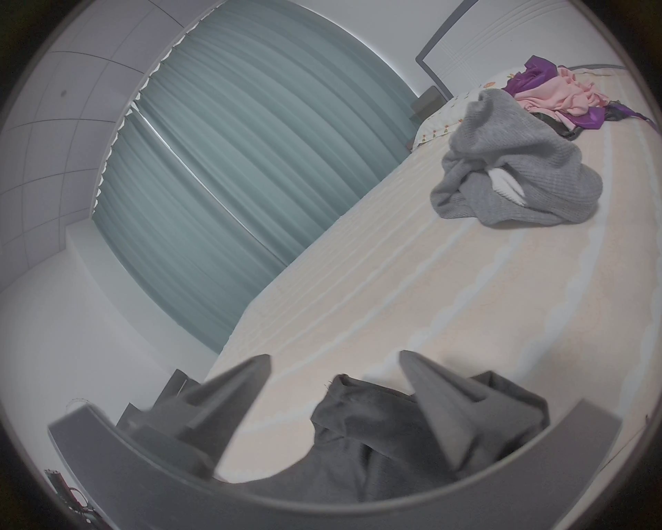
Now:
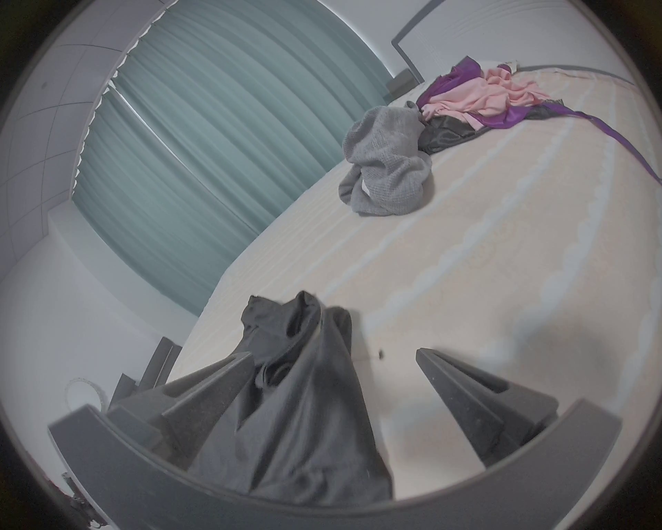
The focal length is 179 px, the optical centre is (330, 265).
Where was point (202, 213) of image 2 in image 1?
[225, 243]
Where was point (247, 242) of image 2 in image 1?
[273, 273]
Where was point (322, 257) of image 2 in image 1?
[464, 298]
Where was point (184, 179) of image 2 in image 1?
[207, 207]
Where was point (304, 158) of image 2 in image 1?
[335, 183]
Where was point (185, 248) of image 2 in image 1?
[206, 279]
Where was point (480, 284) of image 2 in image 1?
out of view
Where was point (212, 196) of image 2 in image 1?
[236, 225]
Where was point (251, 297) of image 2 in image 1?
[340, 383]
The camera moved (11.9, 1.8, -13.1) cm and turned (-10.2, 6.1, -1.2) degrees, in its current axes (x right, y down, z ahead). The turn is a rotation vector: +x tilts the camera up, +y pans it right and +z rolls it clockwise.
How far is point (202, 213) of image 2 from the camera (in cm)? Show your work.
In image 1: (225, 243)
Lens distortion: too large to triangulate
Depth: about 135.7 cm
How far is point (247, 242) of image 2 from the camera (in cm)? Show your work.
In image 1: (273, 273)
Lens distortion: small
Corrected for the turn = (273, 273) rotated by (10.2, -6.1, 1.2) degrees = (251, 239)
Parallax in x = 251 - 247 = 4 px, too small to triangulate
Depth: about 155.8 cm
